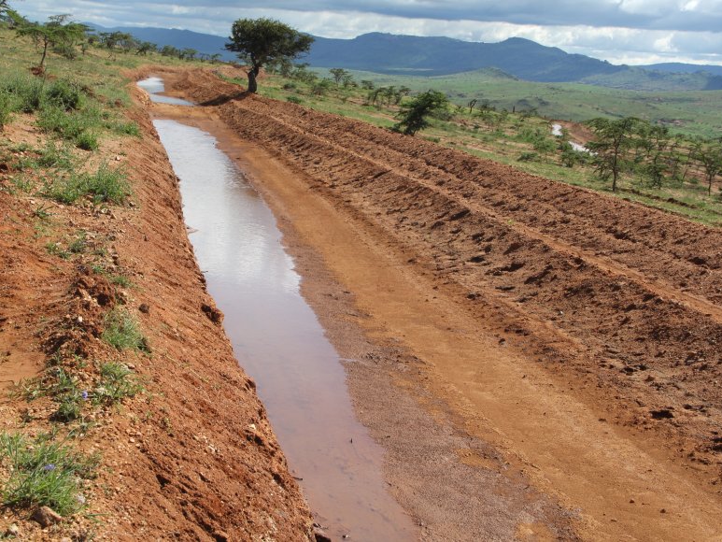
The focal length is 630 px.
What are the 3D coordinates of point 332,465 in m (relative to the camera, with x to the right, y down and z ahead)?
(-0.36, 2.52, 8.21)

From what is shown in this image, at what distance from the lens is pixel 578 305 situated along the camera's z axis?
502 inches

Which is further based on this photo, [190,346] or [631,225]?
[631,225]

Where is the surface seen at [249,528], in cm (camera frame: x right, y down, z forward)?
(-100, 231, 567)

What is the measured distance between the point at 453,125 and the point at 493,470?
1758 inches

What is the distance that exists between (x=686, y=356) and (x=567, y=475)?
3682 millimetres

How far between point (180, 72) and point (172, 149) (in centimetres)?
4653

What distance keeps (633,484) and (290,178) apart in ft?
65.6

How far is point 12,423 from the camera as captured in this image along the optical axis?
5058 millimetres

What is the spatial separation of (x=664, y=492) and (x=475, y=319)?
5.44 m

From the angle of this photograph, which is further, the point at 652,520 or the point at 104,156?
the point at 104,156

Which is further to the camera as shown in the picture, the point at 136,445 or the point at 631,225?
the point at 631,225

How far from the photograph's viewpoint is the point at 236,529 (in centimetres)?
550

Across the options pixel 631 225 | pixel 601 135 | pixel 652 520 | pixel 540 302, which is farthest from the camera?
pixel 601 135

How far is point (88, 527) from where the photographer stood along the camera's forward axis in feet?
14.0

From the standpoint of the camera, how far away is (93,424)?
17.4ft

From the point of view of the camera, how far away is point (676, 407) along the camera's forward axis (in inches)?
375

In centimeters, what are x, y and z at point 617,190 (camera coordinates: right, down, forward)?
(934, -294, 2331)

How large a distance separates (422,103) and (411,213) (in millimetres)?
17481

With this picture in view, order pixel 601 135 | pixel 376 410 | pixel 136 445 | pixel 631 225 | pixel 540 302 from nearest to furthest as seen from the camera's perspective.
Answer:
pixel 136 445 → pixel 376 410 → pixel 540 302 → pixel 631 225 → pixel 601 135

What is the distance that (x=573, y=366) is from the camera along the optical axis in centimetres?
1087

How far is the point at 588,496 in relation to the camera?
7883 mm

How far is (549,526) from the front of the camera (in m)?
7.34
